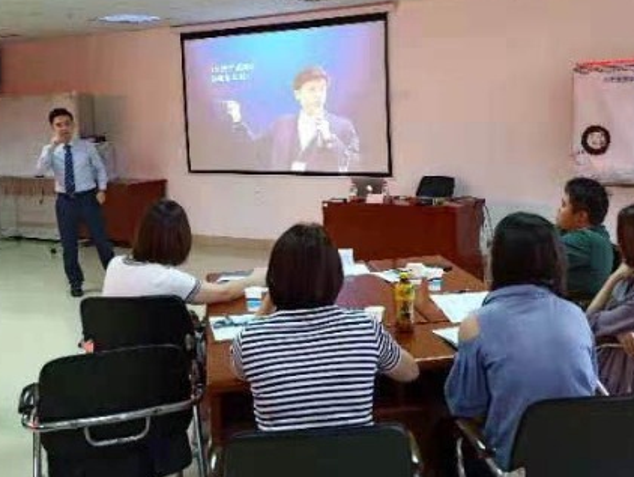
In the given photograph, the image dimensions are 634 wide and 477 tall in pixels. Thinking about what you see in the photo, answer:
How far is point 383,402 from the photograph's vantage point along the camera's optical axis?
2.60 m

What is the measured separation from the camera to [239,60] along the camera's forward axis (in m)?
8.50

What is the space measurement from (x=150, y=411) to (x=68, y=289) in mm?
4971

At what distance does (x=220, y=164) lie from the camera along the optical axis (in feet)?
29.4

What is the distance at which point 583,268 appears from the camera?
122 inches

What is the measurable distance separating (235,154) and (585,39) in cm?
408

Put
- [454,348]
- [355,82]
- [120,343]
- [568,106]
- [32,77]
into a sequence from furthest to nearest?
[32,77]
[355,82]
[568,106]
[120,343]
[454,348]

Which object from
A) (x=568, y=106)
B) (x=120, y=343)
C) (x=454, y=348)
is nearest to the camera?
(x=454, y=348)

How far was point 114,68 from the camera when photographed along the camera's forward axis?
31.6 feet

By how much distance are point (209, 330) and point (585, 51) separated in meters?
4.95

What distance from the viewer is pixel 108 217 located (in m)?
9.20

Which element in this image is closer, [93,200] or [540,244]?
[540,244]

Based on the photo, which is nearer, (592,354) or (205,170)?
(592,354)

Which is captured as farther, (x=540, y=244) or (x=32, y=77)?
(x=32, y=77)

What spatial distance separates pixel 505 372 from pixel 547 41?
5.36m

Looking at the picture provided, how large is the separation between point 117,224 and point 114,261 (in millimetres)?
6261

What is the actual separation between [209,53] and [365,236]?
3.34m

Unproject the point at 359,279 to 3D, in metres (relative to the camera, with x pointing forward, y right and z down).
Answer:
(3.42, 0.19, 0.18)

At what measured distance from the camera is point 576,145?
6383 mm

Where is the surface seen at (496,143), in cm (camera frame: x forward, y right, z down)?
(706, 167, -88)

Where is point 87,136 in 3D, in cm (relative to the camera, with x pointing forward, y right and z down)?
(965, -283, -127)

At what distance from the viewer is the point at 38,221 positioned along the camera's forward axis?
401 inches

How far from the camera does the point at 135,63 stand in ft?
30.8
